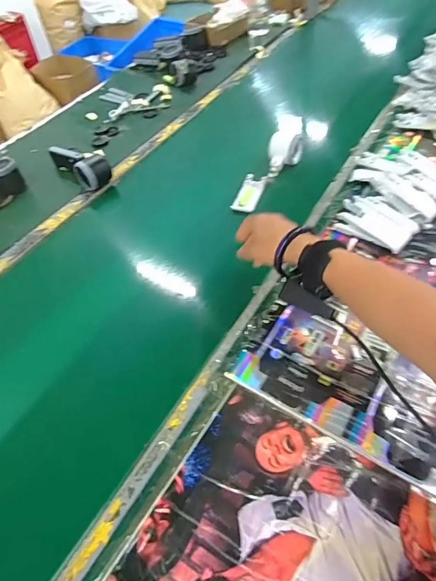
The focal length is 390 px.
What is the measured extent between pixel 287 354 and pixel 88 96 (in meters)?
0.936

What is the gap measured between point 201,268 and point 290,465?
0.526m

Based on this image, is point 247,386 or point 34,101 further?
point 34,101

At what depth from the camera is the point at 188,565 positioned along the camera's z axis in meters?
0.391

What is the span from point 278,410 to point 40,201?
2.125 feet

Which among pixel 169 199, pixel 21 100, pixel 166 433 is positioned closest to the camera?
pixel 166 433

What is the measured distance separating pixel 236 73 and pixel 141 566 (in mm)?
1113

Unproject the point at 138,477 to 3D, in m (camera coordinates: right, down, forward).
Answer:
(-0.089, 0.209, 0.447)

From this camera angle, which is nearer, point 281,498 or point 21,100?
point 281,498

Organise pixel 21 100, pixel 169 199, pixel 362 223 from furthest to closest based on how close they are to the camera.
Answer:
pixel 21 100 > pixel 169 199 > pixel 362 223

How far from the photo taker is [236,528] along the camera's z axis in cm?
40.8

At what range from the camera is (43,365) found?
73.8cm

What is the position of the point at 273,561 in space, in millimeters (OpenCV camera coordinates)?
(54, 261, 386)

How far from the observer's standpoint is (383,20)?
86.65 inches

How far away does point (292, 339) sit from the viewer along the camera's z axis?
0.532m

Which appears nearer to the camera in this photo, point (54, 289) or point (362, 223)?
point (362, 223)

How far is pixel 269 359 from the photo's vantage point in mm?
517

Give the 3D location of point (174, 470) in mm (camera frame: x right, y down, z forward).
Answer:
(-49, 200, 443)

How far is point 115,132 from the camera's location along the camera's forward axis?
0.942 m

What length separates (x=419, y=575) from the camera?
0.372 meters

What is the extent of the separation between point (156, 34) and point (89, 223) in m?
1.721

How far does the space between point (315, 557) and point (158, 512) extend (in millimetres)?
162

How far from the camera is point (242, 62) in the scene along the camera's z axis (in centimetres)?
112.1
